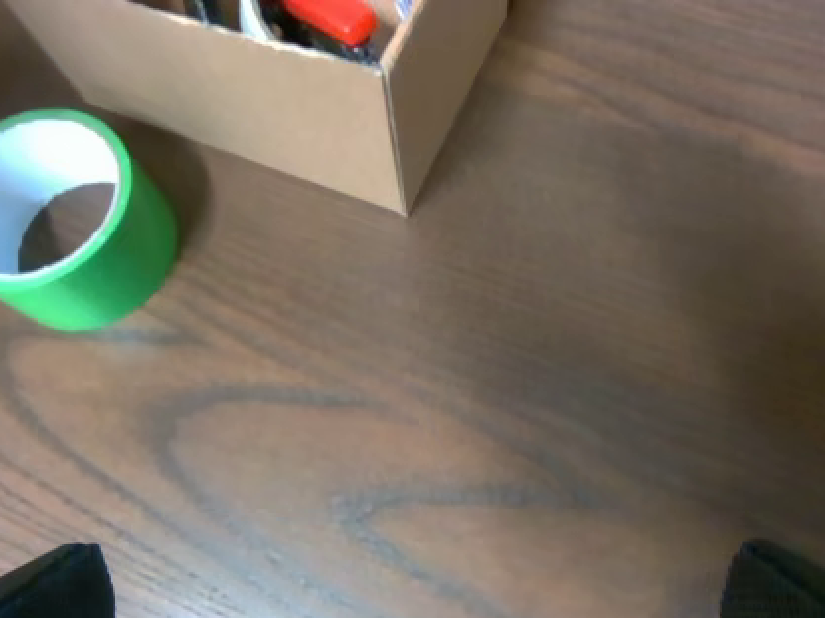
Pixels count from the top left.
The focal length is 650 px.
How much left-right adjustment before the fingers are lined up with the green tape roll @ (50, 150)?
0.173 metres left
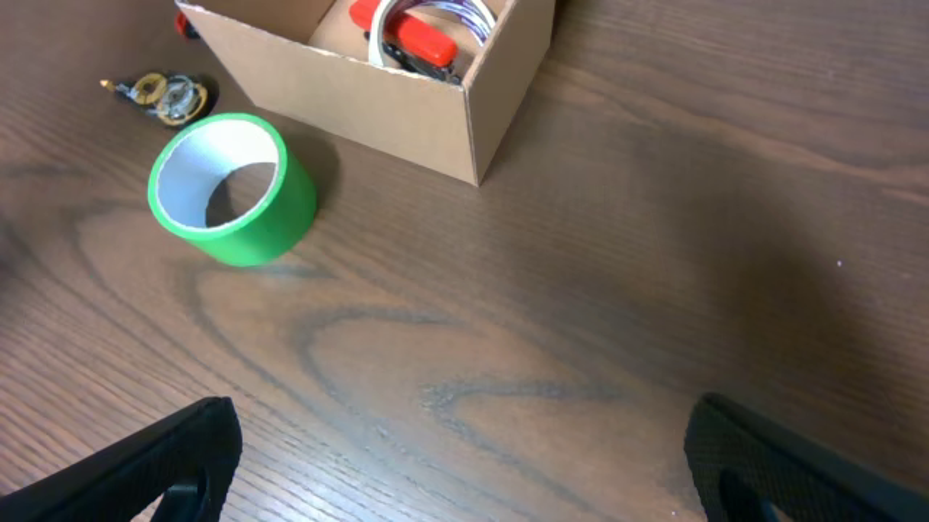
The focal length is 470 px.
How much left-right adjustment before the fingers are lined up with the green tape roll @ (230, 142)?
0.158 metres left
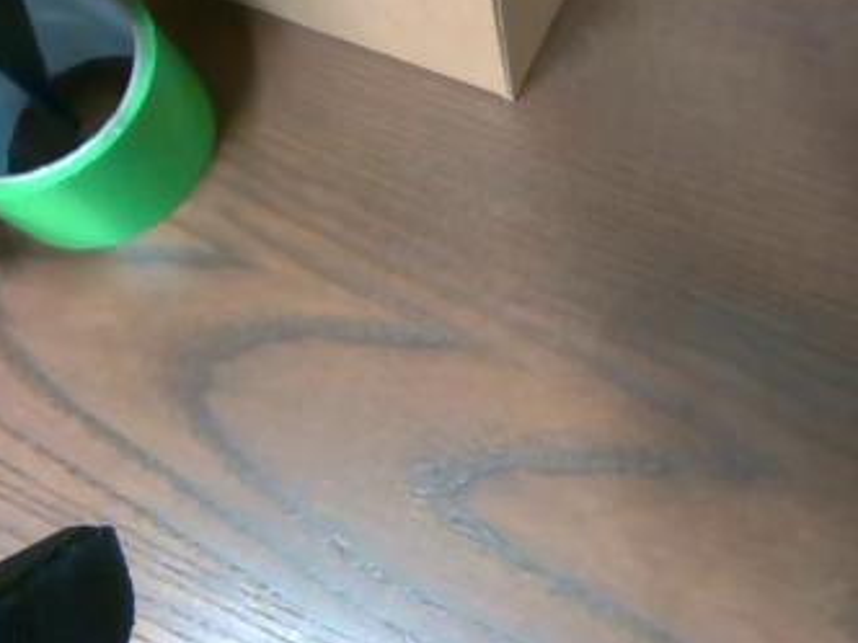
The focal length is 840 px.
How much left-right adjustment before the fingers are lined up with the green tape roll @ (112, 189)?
0.138 metres left
